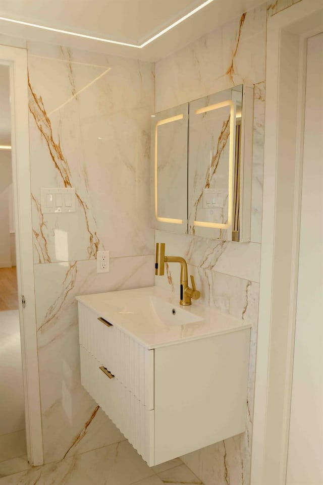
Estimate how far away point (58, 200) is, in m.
2.13
